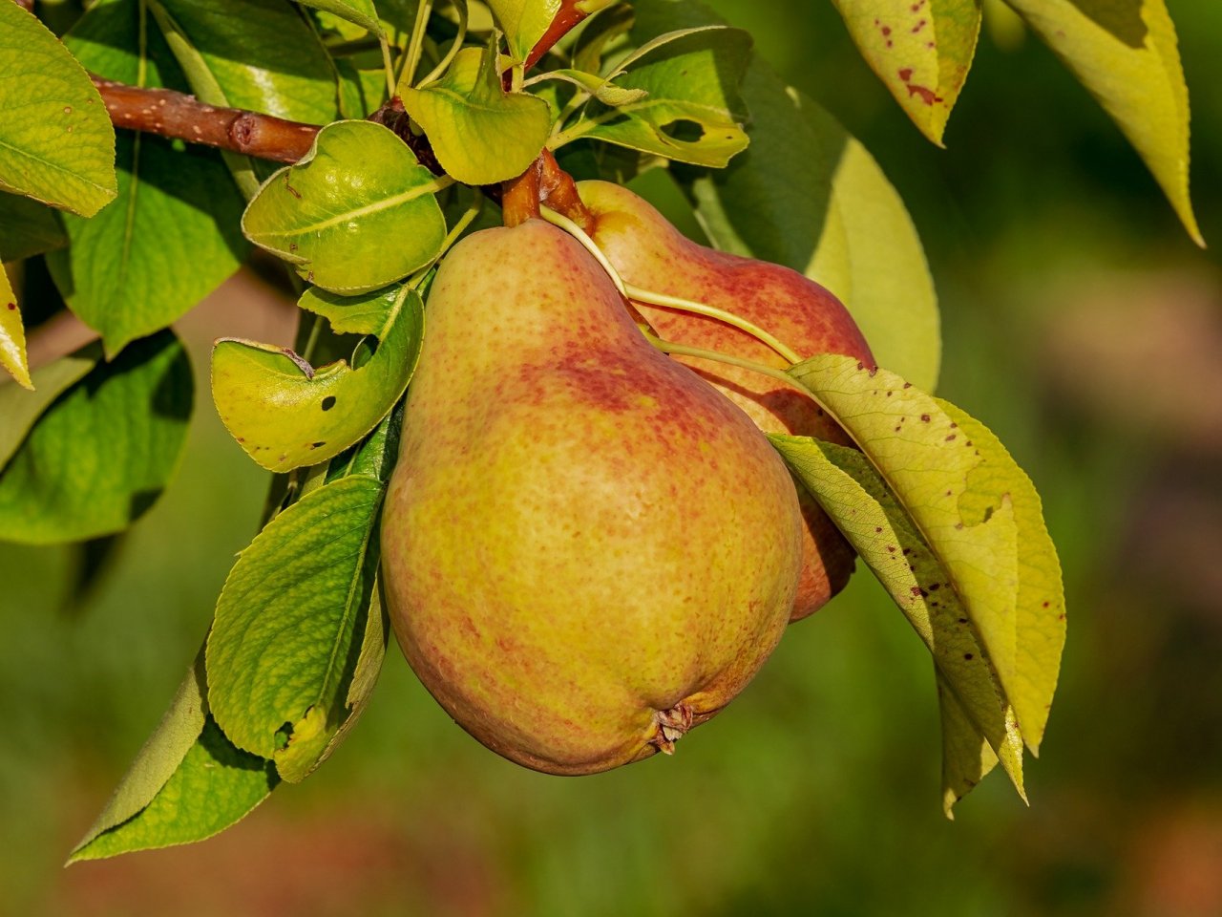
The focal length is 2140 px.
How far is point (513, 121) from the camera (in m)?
0.355
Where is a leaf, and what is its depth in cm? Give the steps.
Pixel: (924, 570)
Endpoints: (807, 437), (1023, 794)
Apparent size = sqrt((1023 - 807)^2 + (794 - 437)^2) = 417 px
Actual size ≈ 7.0 cm
Depth = focal length * actual size / apparent size = 2140 * 7.0 / 417 = 35.9 cm
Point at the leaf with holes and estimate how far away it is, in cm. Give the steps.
Pixel: (296, 627)
Endpoints: (257, 754), (340, 479)
Apparent size = sqrt((340 - 257)^2 + (754 - 479)^2) = 287 px
Actual size ≈ 4.9 cm
Depth = focal length * actual size / apparent size = 2140 * 4.9 / 287 = 36.5 cm
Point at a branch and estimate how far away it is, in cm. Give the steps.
Pixel: (205, 122)
Endpoints: (93, 83), (308, 147)
Apparent size = sqrt((308 - 93)^2 + (147 - 83)^2) = 224 px
Actual size ≈ 4.1 cm
Depth = focal length * actual size / apparent size = 2140 * 4.1 / 224 = 39.2 cm
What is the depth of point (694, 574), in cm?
33.6
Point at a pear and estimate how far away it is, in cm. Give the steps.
Pixel: (577, 518)
Endpoints: (498, 229), (641, 757)
Apparent size = sqrt((641 - 498)^2 + (757 - 229)^2) = 547 px
Actual size ≈ 8.7 cm
Depth = focal length * actual size / apparent size = 2140 * 8.7 / 547 = 34.0 cm
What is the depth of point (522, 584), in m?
0.331
